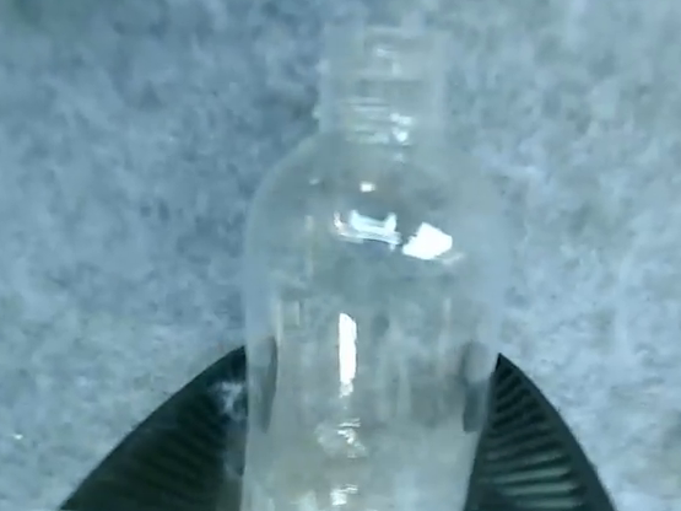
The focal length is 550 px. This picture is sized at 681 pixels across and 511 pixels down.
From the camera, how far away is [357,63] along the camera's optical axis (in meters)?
0.10

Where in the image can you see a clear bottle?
(365,267)

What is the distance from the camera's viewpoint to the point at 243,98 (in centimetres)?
10.0

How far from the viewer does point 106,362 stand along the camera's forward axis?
12.2 centimetres

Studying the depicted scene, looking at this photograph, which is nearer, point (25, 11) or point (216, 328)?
point (25, 11)

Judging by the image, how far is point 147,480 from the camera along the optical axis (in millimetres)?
84

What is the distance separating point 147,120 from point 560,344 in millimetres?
95

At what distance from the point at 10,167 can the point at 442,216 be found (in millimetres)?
82

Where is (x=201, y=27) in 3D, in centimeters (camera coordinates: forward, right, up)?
(9.5, -2.4, 3.9)

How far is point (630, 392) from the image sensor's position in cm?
12.3

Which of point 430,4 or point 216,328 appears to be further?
point 216,328

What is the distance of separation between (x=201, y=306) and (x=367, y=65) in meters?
0.06

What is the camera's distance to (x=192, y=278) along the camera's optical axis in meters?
0.11

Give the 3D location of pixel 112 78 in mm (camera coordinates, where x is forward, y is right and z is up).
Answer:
(99, -41, 32)

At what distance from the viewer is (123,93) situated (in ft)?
0.33

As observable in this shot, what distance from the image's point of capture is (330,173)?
9.7cm

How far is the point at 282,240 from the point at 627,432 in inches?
3.61
